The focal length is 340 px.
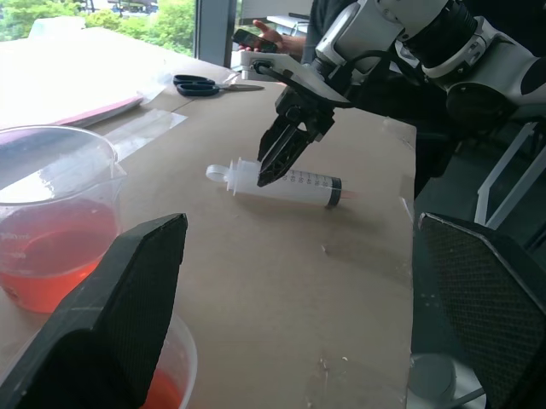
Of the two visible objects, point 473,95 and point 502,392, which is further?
point 473,95

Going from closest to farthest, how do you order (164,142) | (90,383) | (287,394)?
1. (90,383)
2. (287,394)
3. (164,142)

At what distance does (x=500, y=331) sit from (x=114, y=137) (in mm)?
443

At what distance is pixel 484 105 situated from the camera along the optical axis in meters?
0.324

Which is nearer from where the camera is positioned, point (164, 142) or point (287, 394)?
point (287, 394)

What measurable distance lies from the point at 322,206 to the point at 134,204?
0.191 m

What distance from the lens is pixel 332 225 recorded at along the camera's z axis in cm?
35.1

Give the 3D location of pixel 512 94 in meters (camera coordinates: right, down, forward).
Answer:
(0.210, -0.100, 0.304)

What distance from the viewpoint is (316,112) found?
30.4 centimetres

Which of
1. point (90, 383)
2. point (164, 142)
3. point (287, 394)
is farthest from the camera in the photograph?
point (164, 142)

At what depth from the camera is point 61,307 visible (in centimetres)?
6.2

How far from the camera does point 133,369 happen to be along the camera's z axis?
0.065 m

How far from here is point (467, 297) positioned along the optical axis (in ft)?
0.256

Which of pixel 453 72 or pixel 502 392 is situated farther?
pixel 453 72

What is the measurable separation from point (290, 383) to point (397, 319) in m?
0.103

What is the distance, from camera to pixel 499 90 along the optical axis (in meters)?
0.309

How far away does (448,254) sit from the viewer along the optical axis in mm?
86

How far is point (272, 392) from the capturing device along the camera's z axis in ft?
0.682

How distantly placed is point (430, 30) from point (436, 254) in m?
0.280

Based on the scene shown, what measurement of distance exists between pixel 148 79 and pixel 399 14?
1.385 ft

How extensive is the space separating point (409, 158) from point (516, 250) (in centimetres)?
46.3

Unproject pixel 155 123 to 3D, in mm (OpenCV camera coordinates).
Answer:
(-163, -113, 465)

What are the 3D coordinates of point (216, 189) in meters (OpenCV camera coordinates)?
(-0.063, -0.018, 0.364)
